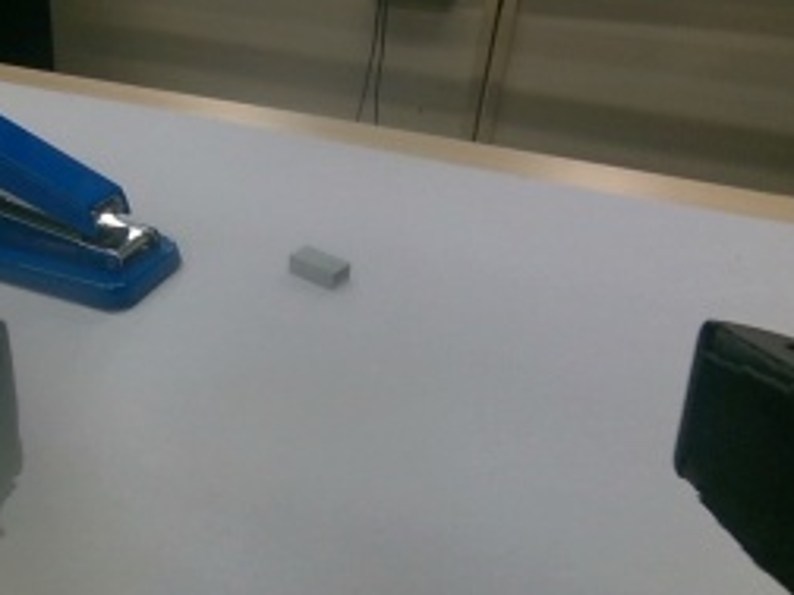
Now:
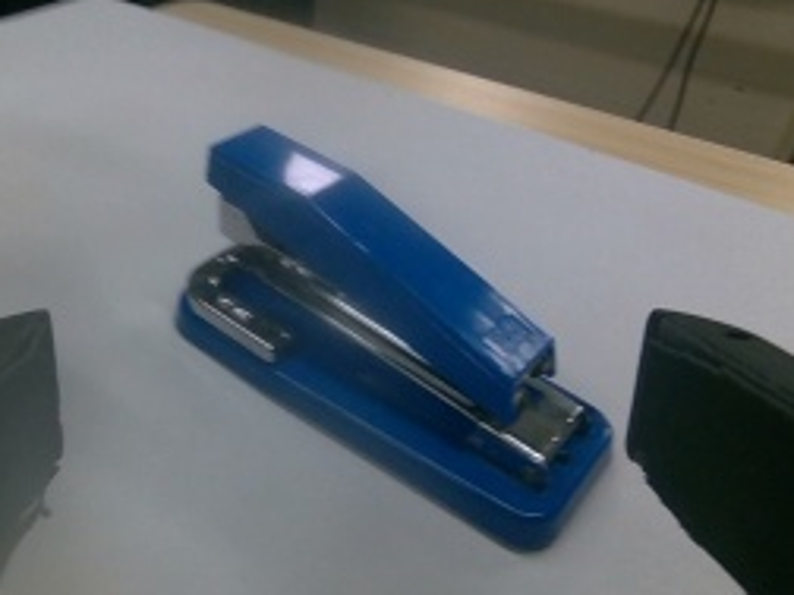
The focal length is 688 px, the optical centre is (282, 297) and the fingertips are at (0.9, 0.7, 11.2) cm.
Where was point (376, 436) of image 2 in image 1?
[23, 269]
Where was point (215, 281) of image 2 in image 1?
out of view
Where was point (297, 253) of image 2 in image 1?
out of view
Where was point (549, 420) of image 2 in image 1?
[127, 236]
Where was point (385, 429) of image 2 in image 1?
[29, 264]
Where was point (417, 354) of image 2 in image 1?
[40, 210]
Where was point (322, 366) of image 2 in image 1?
out of view
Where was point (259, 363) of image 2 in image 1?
out of view
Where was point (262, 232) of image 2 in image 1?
out of view
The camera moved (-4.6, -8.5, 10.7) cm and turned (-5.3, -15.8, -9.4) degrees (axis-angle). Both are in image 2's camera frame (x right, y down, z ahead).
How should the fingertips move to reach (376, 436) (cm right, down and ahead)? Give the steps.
Match in image 1: (23, 269)
Lens distortion: small
Corrected for the turn = (23, 269) rotated by (5.3, 15.8, 9.4) degrees = (234, 183)
Shift in y = 183 - 436 = -253 px
Pixels from centre = 183 - 297 = -114 px
Depth = (focal length × move down - pixels from centre × move ahead) / shift = (688 × (-8.5) - (-114) × 10.7) / (-253) = (-5848 - (-1219.8)) / (-253) = -4628.2 / (-253) = 18.3 cm
Right of the camera = (x - centre x) × depth / focal length = (376 - 282) × 18.3 / 688 = 2.5 cm
Down from the camera = (y - centre y) × depth / focal length = (436 - 297) × 18.3 / 688 = 3.7 cm
From the fingertips = (right, down, depth) - fingertips = (2.5, 3.7, 18.3) - (0.9, 0.7, 11.2) = (1.6, 3.0, 7.1) cm
If I closed now, would that point be between the fingertips? no
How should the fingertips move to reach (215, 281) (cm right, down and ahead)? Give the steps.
Match in image 1: out of view, so can't triangulate
Depth by eye ≈ 22.0 cm
Right of the camera = (x - centre x) × depth / focal length = (215 - 282) × 22.0 / 688 = -2.1 cm
Down from the camera = (y - centre y) × depth / focal length = (281 - 297) × 22.0 / 688 = -0.5 cm
From the fingertips = (right, down, depth) - fingertips = (-2.1, -0.5, 22.0) - (0.9, 0.7, 11.2) = (-3.0, -1.2, 10.8) cm
If I closed now, would that point be between the fingertips? no
